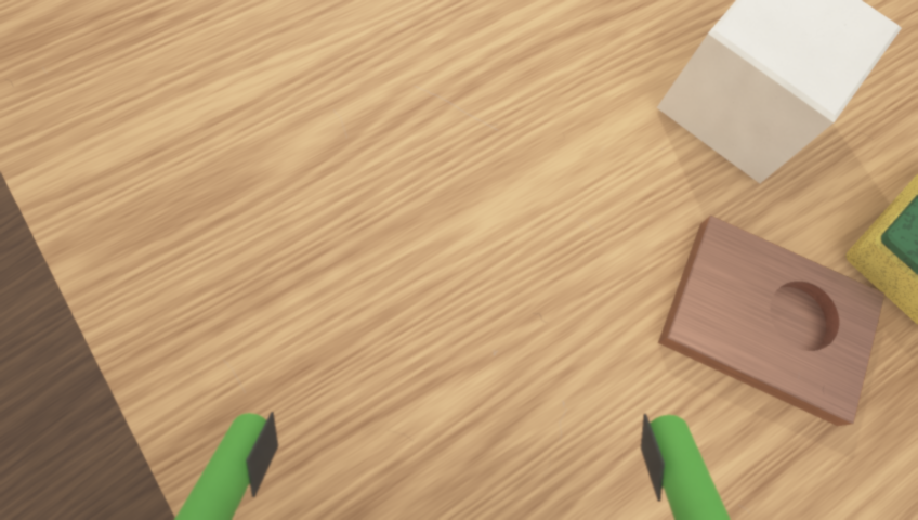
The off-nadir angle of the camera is 19°.
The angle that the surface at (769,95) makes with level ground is 90°.
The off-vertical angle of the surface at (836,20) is 90°.
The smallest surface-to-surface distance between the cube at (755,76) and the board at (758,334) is 0.03 m.
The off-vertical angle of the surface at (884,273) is 0°.
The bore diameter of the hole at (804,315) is 0.03 m.
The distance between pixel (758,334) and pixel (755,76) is 0.09 m.
